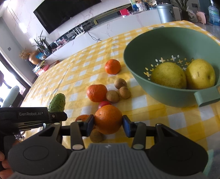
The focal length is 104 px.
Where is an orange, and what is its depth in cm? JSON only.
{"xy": [108, 119], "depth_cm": 12.5}
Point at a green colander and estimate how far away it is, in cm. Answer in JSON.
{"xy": [140, 77], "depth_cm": 12.1}
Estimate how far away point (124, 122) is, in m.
0.12
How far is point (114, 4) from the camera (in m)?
1.28
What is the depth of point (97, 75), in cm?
31.3
